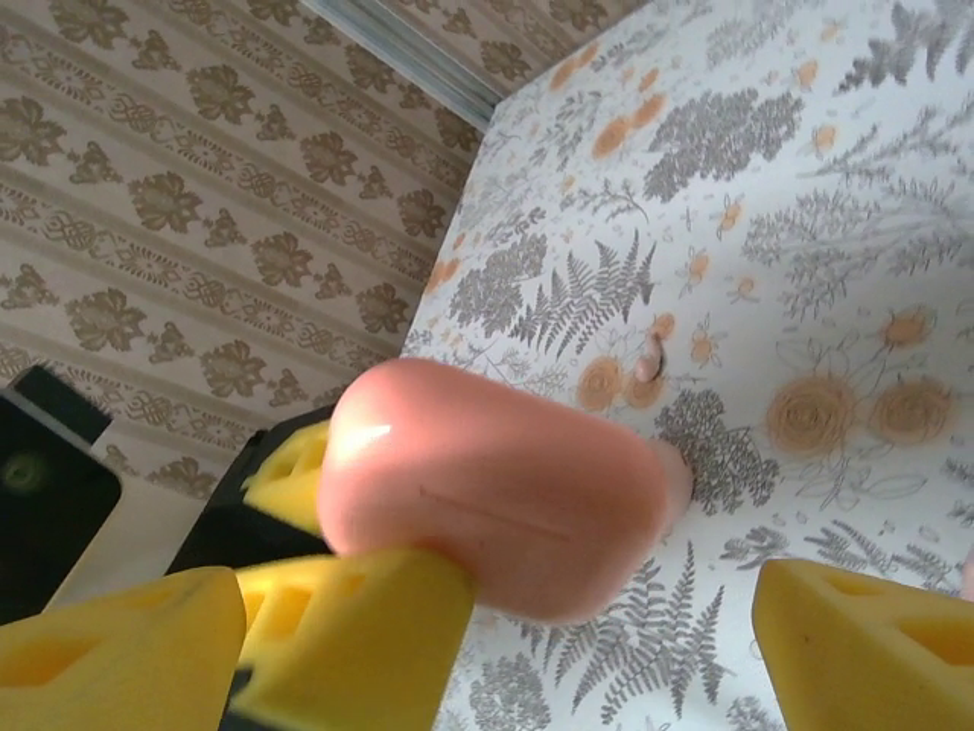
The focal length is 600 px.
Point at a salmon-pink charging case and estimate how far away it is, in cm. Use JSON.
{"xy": [533, 491], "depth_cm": 9.2}
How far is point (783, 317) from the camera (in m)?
0.304
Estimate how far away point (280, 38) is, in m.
0.706
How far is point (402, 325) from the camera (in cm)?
79.0
